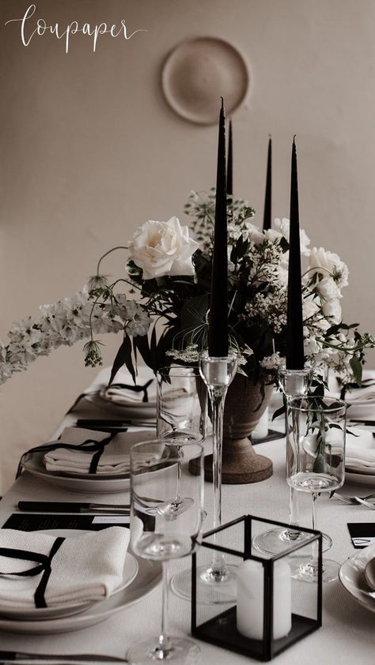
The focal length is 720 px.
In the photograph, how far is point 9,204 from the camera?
3660mm

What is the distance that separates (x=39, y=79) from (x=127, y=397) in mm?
2219

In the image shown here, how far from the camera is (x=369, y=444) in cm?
158

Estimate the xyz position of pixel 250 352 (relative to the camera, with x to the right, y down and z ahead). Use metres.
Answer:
(0.11, 0.03, 1.24)

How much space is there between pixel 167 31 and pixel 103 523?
9.59 ft

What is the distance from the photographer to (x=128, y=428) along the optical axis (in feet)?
6.15

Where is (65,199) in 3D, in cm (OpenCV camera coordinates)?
(-62, -67, 364)

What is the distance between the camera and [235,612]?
2.83 ft

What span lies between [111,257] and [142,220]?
0.25 metres

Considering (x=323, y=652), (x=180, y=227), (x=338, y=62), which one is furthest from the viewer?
(x=338, y=62)

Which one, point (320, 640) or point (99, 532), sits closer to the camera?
point (320, 640)

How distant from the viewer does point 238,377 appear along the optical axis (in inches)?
55.7

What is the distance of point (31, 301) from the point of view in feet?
12.1

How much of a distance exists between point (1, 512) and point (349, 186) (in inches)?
107

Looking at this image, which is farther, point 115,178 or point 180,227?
point 115,178

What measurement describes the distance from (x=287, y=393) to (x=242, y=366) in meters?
0.30

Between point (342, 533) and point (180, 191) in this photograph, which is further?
point (180, 191)

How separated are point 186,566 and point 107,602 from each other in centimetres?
17

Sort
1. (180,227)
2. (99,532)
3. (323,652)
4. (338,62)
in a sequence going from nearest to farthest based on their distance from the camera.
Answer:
(323,652), (99,532), (180,227), (338,62)

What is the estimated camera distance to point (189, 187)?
142 inches

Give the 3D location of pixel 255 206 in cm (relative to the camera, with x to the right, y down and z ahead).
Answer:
(34, -63, 358)

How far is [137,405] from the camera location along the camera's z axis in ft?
6.43

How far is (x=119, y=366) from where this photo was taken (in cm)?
137
